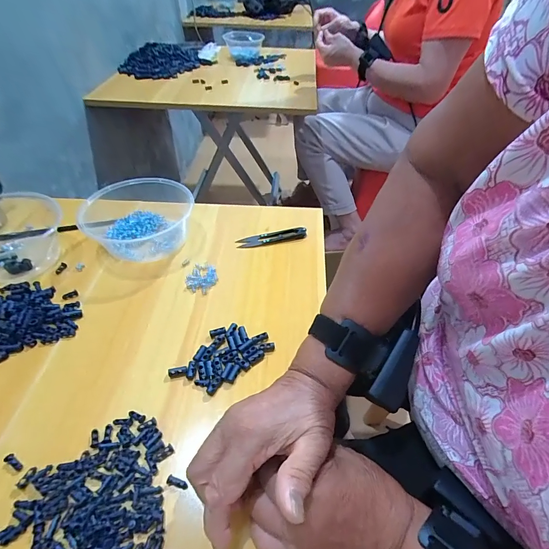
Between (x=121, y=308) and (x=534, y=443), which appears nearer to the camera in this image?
(x=534, y=443)

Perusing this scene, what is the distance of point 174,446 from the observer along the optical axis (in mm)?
296

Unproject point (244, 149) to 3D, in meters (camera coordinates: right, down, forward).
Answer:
(-0.113, -0.480, 1.360)

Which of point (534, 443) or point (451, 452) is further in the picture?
point (451, 452)

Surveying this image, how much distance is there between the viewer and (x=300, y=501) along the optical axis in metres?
0.19

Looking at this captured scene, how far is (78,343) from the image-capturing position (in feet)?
1.24

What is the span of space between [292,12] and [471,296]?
6.863 ft

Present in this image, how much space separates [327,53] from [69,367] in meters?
0.95

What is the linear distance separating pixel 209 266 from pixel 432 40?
784 millimetres

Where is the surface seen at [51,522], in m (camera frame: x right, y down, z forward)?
(-0.172, 0.192, 0.257)

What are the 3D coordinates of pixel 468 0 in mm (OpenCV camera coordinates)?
(422, -588, 742)

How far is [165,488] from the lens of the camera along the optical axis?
27.3 centimetres

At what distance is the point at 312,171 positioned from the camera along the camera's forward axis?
1.08 metres

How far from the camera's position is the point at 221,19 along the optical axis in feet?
5.40

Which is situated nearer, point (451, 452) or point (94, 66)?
point (451, 452)

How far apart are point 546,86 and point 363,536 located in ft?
0.94

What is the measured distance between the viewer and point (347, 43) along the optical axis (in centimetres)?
91.3

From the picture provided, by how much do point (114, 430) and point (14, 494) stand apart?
0.08 m

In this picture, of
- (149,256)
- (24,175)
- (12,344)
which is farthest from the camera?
(24,175)

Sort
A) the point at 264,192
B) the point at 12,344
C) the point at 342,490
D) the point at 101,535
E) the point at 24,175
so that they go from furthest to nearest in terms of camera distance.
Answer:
the point at 264,192
the point at 24,175
the point at 12,344
the point at 101,535
the point at 342,490

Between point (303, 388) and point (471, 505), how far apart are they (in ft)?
0.51

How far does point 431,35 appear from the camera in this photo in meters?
0.80

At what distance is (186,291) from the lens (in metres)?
0.43
